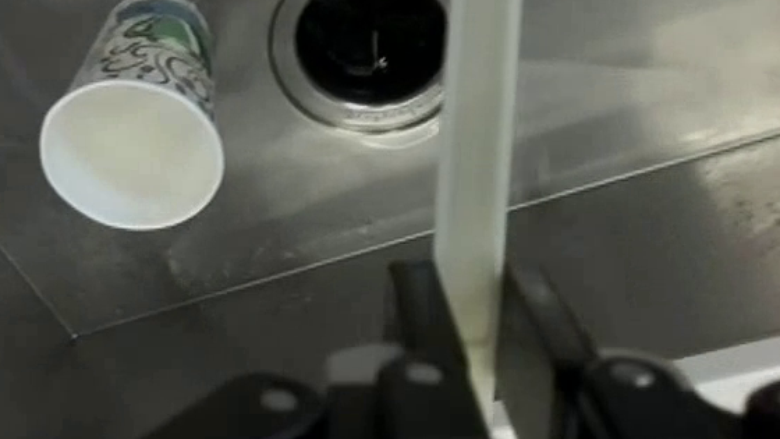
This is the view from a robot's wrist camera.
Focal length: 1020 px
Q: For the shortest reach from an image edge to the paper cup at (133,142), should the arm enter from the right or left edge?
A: left
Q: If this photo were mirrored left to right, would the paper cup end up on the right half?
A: yes
